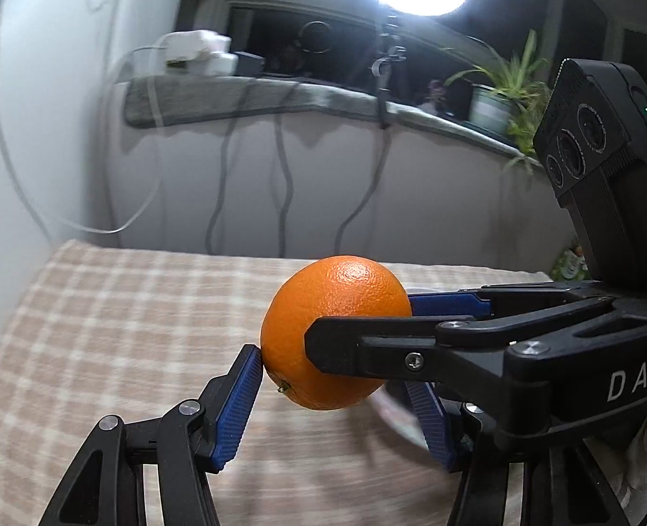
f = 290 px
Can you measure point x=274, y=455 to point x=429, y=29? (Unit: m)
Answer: 1.409 m
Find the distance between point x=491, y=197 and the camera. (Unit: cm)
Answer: 55.3 cm
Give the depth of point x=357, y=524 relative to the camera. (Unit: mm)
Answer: 126 mm
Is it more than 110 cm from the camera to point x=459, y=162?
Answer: No
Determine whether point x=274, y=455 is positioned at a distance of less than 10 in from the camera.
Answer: Yes
